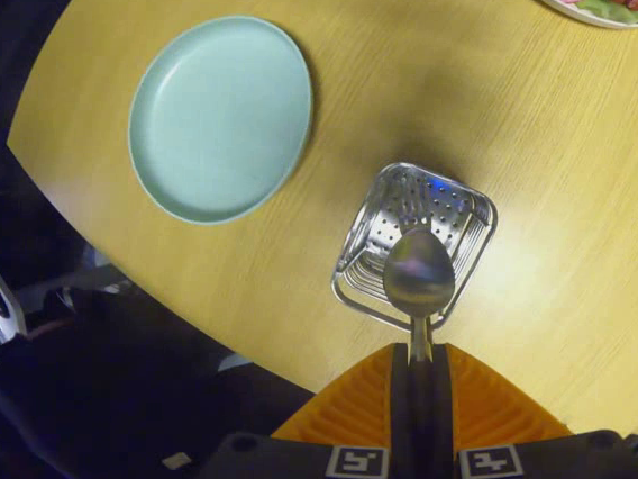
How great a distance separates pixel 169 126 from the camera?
34.7cm

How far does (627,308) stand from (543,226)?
0.133 m

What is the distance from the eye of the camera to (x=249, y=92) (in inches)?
12.46

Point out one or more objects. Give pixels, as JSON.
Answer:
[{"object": "wire holder", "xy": [422, 200]}]

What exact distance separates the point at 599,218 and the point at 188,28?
0.475 metres

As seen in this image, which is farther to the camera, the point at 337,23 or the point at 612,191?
the point at 337,23

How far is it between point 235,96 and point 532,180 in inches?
11.18

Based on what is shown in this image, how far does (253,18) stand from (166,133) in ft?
0.511

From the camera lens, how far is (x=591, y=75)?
22.3cm

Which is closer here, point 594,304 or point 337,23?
point 594,304

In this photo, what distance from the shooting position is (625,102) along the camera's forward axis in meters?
0.217

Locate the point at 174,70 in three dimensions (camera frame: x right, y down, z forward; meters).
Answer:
(-0.163, -0.188, 0.324)

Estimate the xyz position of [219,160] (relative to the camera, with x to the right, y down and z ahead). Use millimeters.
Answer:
(-99, -83, 339)

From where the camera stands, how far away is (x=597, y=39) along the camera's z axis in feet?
0.696

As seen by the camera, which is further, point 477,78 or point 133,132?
point 133,132

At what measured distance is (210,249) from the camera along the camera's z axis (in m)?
0.365

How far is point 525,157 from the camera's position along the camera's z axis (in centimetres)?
25.9

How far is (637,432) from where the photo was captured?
26.3cm
